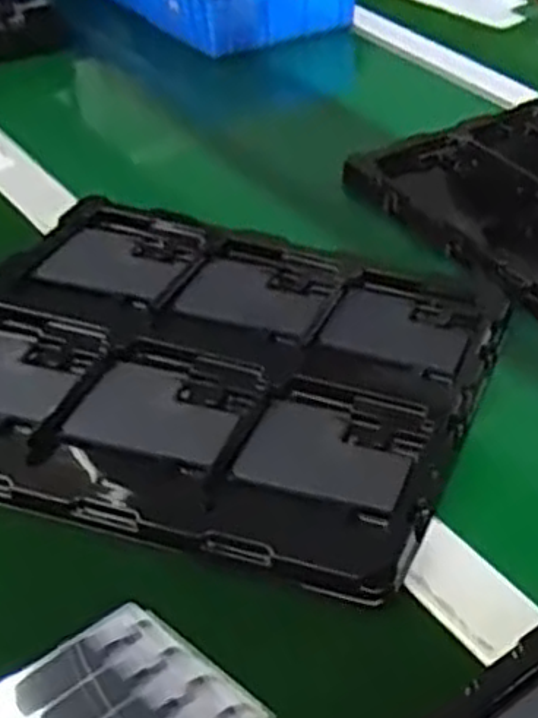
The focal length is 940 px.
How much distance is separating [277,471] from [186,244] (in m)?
0.224

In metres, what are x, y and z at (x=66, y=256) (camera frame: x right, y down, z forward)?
(-0.131, -0.065, 0.664)

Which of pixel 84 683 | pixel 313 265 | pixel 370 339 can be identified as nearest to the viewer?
pixel 84 683

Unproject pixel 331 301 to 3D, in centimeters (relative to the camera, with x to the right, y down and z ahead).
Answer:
(4.2, -3.6, 62.7)

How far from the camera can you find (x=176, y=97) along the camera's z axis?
1025 millimetres

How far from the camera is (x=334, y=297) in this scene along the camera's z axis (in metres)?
0.630

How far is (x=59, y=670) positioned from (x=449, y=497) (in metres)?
0.211

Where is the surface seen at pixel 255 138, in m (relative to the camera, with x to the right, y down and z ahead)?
(-0.010, -0.231, 1.049)

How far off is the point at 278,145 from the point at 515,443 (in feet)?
1.962

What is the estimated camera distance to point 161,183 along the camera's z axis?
3.484ft

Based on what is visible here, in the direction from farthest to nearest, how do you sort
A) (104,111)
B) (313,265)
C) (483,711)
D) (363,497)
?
(104,111) → (313,265) → (363,497) → (483,711)

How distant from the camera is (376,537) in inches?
18.19

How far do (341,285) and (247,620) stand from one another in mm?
270

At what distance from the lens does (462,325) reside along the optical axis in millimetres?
604

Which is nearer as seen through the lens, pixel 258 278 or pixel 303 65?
pixel 258 278

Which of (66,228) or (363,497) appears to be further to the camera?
(66,228)

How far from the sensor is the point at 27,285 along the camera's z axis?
64.8cm

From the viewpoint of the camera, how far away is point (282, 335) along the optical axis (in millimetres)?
600

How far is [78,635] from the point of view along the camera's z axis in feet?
1.391

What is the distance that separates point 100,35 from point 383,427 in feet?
2.042

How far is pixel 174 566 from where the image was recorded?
0.450 m

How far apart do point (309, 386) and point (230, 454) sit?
2.76 inches

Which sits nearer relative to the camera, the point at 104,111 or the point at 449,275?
the point at 449,275
